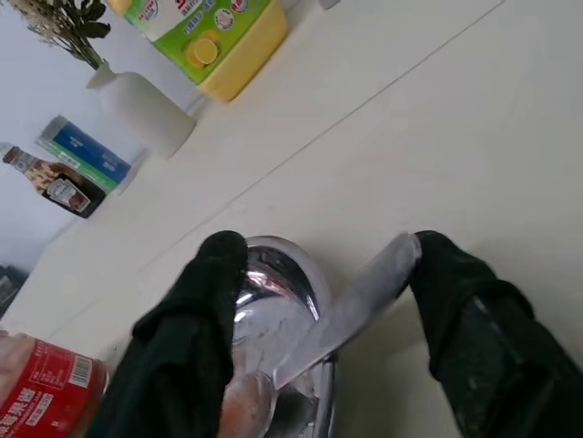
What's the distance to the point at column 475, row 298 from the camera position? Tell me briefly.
Depth: 68mm.
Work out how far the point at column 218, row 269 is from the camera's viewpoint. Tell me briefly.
86mm, roughly.
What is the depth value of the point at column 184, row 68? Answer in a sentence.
I'd estimate 423mm.
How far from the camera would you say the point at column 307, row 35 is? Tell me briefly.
Maybe 401mm.
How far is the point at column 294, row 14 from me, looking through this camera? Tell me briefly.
Depth: 502mm.
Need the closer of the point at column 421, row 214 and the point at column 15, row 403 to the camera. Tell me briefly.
Going with the point at column 421, row 214.
